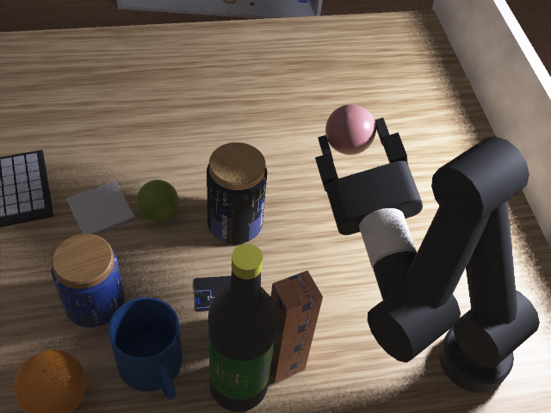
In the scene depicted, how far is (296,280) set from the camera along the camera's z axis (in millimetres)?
777

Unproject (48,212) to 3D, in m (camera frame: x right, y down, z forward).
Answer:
(-0.337, 0.010, 1.030)

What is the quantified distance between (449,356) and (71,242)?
1.680ft

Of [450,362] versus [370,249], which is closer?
[370,249]

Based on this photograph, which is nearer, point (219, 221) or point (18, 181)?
point (219, 221)

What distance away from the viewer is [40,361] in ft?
2.698

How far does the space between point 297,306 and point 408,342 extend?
0.125 meters

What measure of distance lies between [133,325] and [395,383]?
0.354m

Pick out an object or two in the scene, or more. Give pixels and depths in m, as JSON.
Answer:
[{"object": "jar", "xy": [236, 192], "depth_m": 0.934}, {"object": "ball", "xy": [350, 129], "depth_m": 0.883}, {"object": "box", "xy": [294, 323], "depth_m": 0.788}]

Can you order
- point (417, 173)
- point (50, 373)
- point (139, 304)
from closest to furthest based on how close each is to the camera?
point (50, 373) → point (139, 304) → point (417, 173)

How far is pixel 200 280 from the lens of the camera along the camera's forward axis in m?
0.991

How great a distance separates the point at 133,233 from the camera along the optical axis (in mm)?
1033

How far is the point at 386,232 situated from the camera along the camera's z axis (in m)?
0.808

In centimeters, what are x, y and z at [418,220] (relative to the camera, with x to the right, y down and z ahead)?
(22.4, 2.2, 108.5)

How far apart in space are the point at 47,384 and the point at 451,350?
509mm

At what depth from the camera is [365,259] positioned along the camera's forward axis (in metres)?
1.034

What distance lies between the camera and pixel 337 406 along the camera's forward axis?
2.928 feet

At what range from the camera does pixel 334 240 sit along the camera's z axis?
1.051 meters
